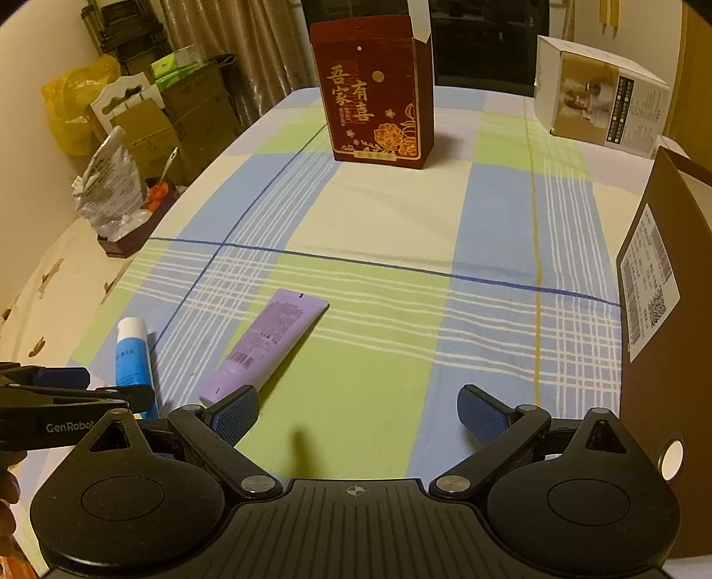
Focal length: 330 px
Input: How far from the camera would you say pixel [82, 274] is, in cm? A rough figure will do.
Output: 86 centimetres
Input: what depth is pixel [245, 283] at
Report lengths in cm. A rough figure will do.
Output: 28 centimetres
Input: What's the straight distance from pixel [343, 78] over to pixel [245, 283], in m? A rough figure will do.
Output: 0.23 metres
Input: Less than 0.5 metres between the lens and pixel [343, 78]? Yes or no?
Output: Yes
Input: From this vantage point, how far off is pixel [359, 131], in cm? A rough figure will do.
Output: 33 centimetres
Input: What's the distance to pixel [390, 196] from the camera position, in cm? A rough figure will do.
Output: 32 centimetres
